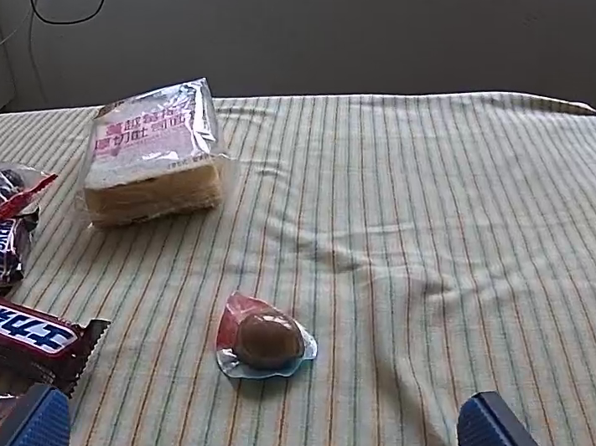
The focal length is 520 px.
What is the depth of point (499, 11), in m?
0.652
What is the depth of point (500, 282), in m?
0.232
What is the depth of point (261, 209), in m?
0.296
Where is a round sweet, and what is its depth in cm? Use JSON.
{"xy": [267, 340], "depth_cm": 20.1}
